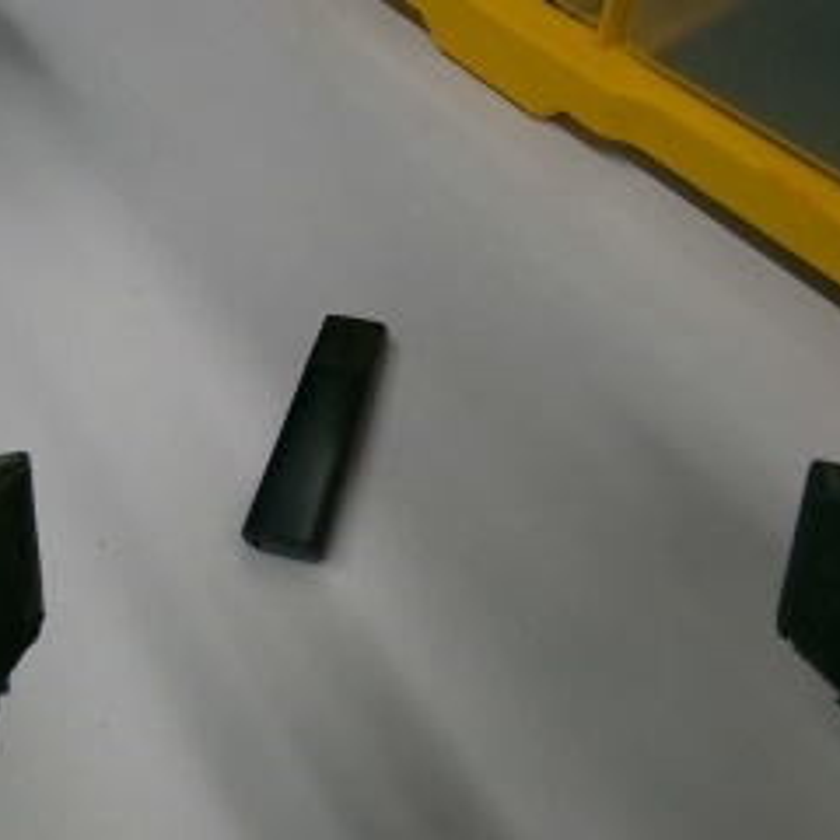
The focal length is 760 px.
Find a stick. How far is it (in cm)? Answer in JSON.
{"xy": [320, 435], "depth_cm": 17.0}
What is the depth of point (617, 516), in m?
0.163
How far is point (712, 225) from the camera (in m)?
0.205
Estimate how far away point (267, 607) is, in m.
0.160
